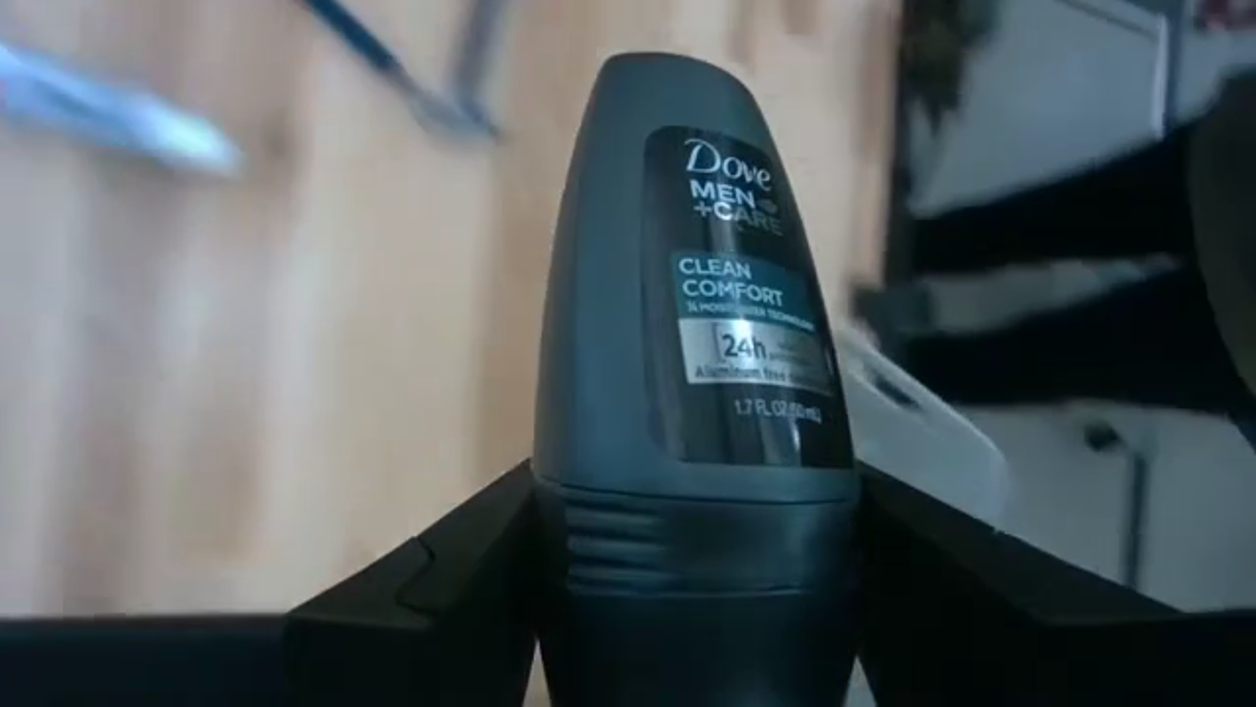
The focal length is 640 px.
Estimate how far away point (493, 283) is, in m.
0.316
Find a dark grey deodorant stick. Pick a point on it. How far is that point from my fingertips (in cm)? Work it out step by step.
Where the fingertips would meet: at (691, 471), depth ≈ 11.0 cm
Dark grey deodorant stick: at (695, 460), depth ≈ 7.3 cm
Forward = object depth - fingertip depth = 7.3 - 11.0 = -3.7 cm
Right of the fingertips ≈ -0.3 cm
Down from the fingertips ≈ -0.7 cm
Distance = sqrt(forward^2 + right^2 + down^2) = sqrt((-3.7)^2 + (-0.3)^2 + (-0.7)^2) = 3.8 cm
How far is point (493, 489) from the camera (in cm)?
8.9
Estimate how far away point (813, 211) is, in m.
0.373
